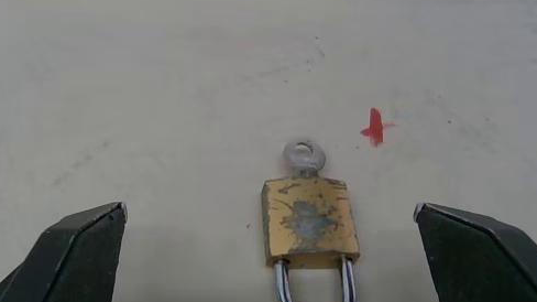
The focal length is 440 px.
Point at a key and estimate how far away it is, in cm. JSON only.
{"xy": [304, 157], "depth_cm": 13.6}
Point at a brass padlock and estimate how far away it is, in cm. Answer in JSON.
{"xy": [310, 224], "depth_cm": 11.5}
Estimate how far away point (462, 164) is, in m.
0.139
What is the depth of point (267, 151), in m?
0.139
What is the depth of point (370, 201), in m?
0.129
